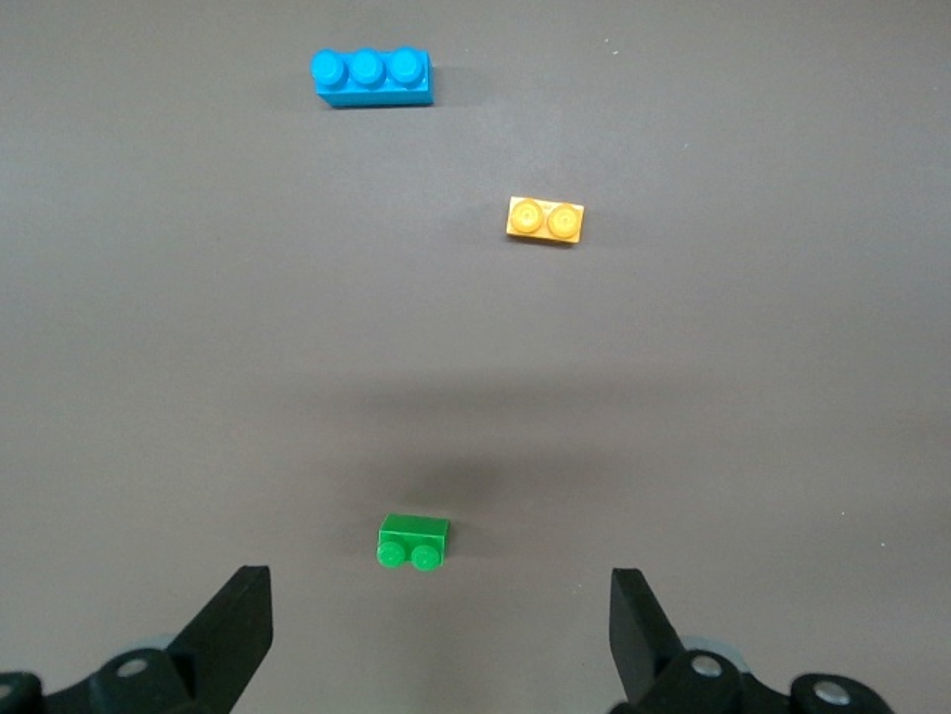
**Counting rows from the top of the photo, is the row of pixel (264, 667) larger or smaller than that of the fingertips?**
Larger

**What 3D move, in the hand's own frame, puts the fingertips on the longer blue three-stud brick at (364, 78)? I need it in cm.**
Left: 8.3cm / up: 26.5cm / forward: 32.2cm

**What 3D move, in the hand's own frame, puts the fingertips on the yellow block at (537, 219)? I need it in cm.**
Right: 5.7cm / up: 15.3cm / forward: 32.5cm

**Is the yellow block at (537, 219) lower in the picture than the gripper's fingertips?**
No

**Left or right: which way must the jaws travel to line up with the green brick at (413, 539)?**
Left

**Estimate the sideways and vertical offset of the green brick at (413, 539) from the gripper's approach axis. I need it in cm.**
Left: 5.3cm / down: 13.8cm

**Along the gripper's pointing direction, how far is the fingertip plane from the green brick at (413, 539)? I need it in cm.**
Approx. 37.2cm

